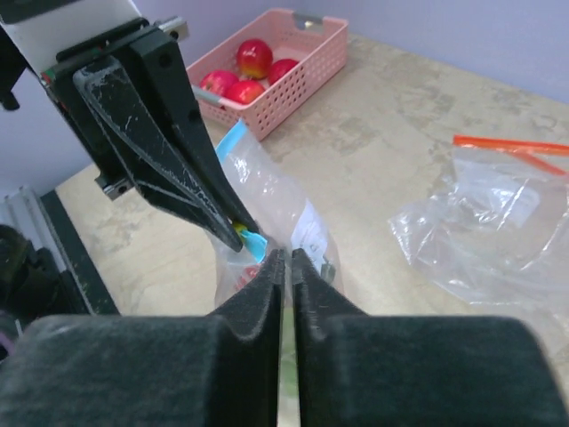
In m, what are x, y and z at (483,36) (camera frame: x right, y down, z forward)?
(0.324, -0.304, 0.579)

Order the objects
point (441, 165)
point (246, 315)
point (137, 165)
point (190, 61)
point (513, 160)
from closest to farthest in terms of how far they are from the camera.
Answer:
point (246, 315), point (137, 165), point (513, 160), point (441, 165), point (190, 61)

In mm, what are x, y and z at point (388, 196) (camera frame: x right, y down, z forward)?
(141, -32, 500)

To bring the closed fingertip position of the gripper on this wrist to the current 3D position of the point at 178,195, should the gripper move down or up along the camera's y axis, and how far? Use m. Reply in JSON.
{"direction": "up", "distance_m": 0.030}

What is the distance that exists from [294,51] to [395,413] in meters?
0.838

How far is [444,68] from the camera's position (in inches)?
25.47

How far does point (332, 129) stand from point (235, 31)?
0.366 m

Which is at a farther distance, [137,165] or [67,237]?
[67,237]

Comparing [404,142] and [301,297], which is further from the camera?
[404,142]

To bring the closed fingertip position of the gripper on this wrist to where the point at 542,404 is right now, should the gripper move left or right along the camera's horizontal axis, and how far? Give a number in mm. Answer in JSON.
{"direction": "right", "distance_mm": 23}

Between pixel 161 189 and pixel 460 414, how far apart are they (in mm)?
213

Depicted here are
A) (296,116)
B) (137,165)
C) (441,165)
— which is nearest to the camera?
(137,165)

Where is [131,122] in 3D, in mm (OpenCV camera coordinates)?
(-80, -48, 173)

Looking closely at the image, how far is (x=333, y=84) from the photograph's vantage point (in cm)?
68.5

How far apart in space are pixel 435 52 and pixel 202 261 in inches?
22.75

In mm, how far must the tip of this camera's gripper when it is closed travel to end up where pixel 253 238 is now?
68

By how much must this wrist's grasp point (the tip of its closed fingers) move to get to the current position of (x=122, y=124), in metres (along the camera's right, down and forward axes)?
(-0.082, -0.062, 0.021)

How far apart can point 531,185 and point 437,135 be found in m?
0.157

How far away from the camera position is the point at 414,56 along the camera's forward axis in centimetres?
68.9

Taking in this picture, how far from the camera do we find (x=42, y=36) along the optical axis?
0.151 meters

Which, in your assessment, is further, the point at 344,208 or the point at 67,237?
the point at 67,237

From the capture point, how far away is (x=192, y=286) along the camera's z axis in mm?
478

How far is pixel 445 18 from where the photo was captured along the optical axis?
1.999ft

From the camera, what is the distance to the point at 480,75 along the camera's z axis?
0.616 metres

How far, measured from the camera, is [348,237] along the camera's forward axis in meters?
0.474

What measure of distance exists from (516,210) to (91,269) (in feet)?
2.007

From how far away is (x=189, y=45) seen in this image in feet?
2.383
